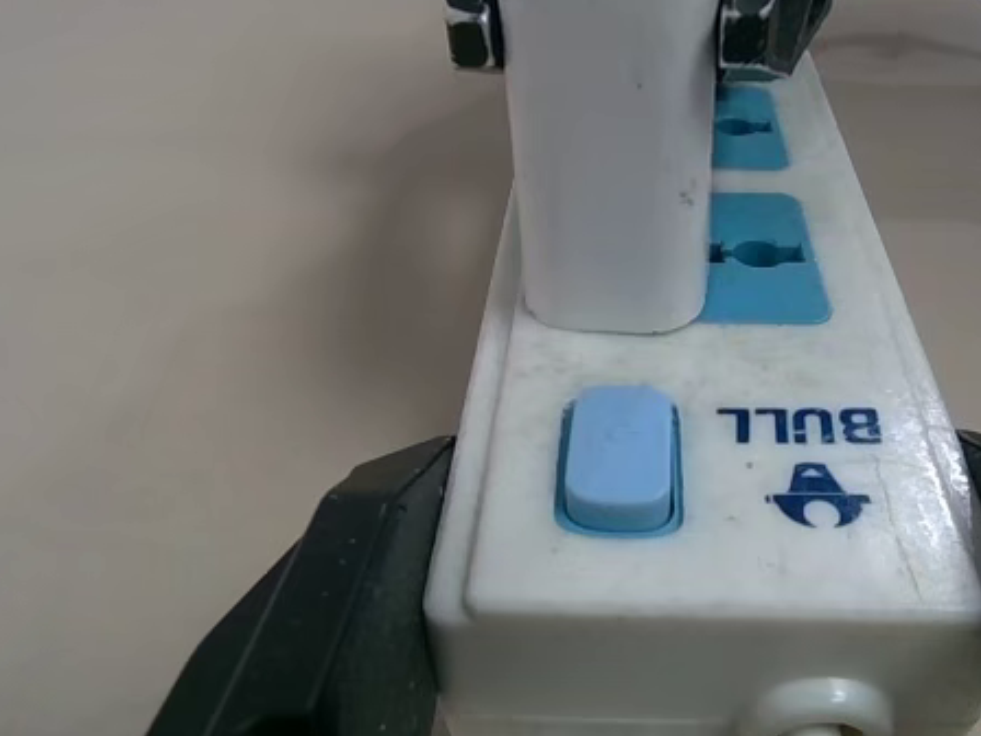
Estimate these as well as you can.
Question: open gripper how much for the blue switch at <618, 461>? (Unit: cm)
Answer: Approximately 1.2 cm.

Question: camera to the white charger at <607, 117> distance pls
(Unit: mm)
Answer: The depth is 87 mm.

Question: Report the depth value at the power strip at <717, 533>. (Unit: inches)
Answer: 3.4 in.

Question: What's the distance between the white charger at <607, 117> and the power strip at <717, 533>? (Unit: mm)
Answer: Estimated: 43 mm.

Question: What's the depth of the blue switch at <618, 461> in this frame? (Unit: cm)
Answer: 8.9 cm from the camera.

